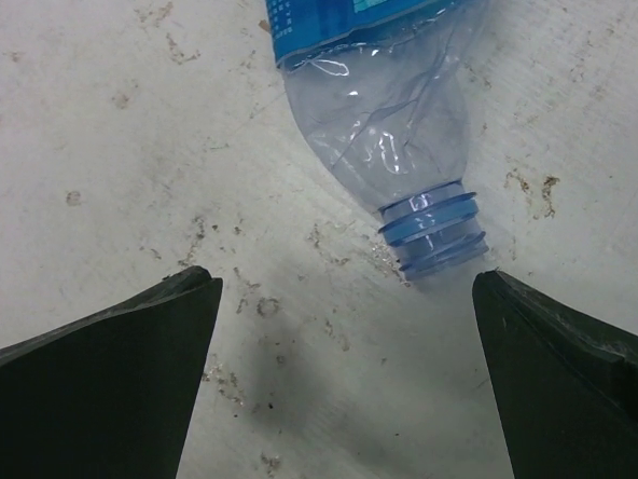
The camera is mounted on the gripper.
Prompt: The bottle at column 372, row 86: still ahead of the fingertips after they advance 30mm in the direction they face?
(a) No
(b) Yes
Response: (b) Yes

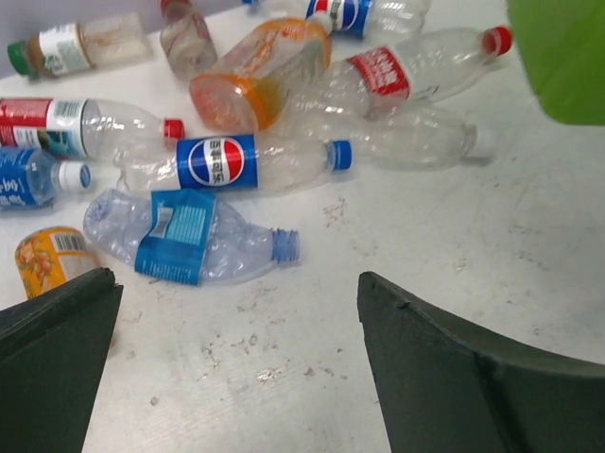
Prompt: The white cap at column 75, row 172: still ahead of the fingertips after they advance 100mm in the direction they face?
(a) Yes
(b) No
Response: (a) Yes

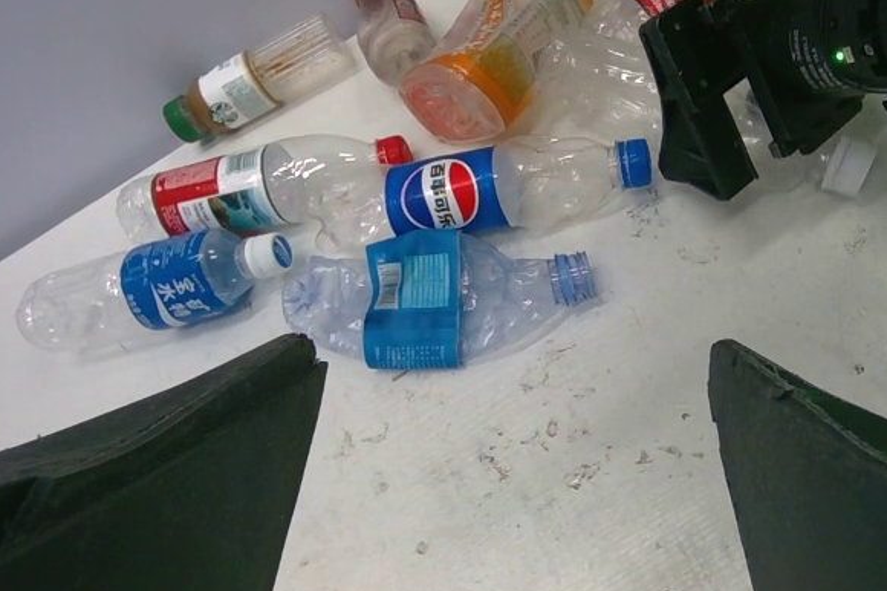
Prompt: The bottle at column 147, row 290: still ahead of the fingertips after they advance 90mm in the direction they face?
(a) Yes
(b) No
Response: (a) Yes

